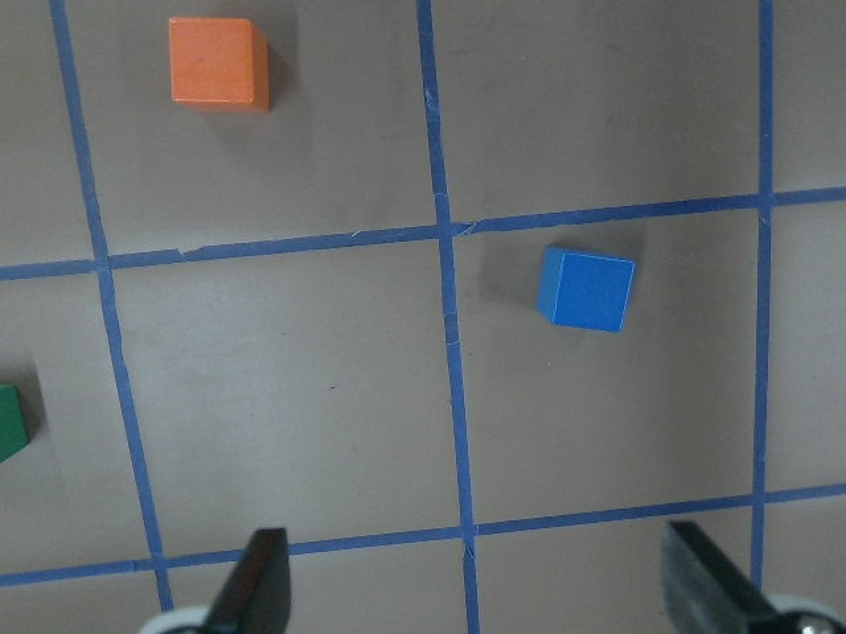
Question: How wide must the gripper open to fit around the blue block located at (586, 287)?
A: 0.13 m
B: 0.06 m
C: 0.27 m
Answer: B

